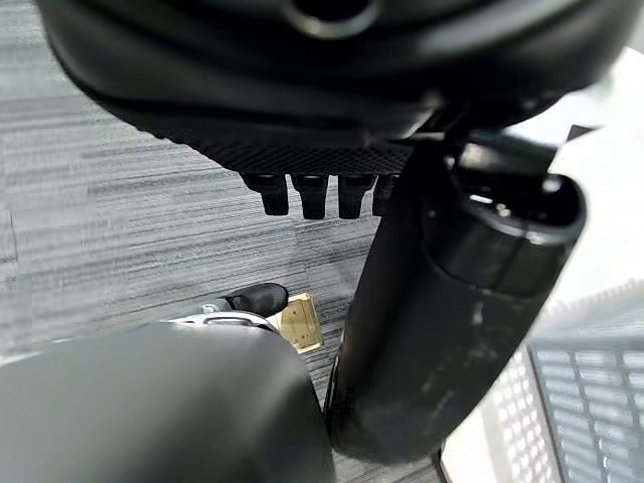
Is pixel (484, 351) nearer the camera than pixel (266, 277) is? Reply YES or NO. YES
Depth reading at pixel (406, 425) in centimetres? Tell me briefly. It's 7.7 cm away.
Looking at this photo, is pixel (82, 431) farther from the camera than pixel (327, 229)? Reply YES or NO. NO
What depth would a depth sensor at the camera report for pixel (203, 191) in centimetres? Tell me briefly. 69.5 cm, roughly.
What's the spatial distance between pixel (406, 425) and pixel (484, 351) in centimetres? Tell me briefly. That's roughly 3.1 cm.
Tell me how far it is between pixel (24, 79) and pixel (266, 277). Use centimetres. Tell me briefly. They're about 67.6 cm apart.
